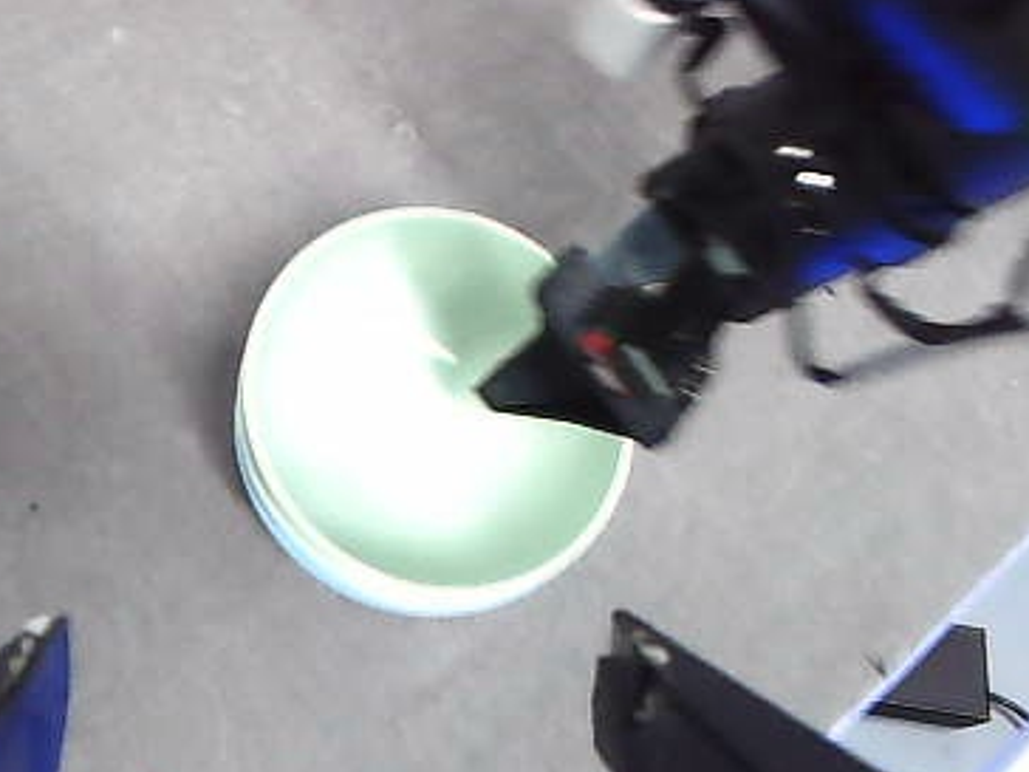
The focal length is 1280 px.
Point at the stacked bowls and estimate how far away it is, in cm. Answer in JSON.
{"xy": [391, 425], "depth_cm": 50.5}
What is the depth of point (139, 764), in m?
0.459
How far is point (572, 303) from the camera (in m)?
0.380
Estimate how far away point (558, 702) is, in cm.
48.5
